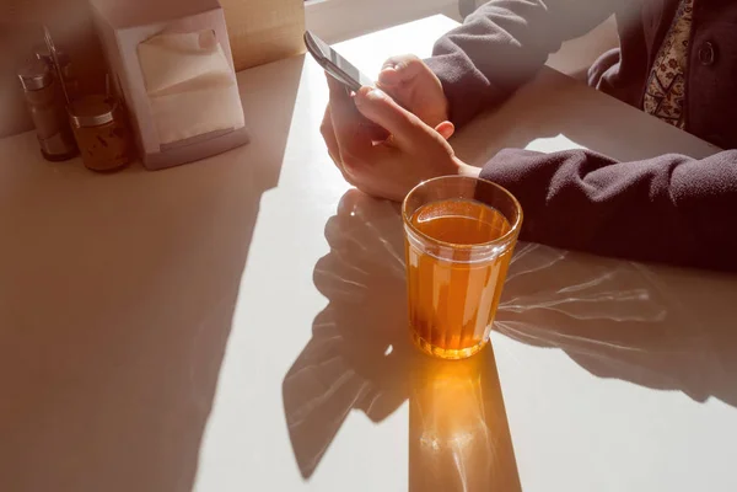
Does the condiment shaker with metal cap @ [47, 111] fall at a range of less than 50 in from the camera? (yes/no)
yes
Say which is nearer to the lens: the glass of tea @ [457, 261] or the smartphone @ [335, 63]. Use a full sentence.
Out of the glass of tea @ [457, 261] and the smartphone @ [335, 63], closest to the camera is the glass of tea.
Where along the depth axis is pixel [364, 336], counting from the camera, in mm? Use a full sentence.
Seen from the camera, pixel [364, 336] lies at a depth of 639 mm.
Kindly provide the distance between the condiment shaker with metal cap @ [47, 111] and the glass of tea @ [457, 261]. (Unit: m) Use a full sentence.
The condiment shaker with metal cap @ [47, 111] and the glass of tea @ [457, 261] sit about 0.407 m from each other.
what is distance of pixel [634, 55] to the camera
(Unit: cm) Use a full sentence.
The camera sees pixel [634, 55] at a depth of 103.6 cm.
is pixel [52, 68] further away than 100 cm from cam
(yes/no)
no
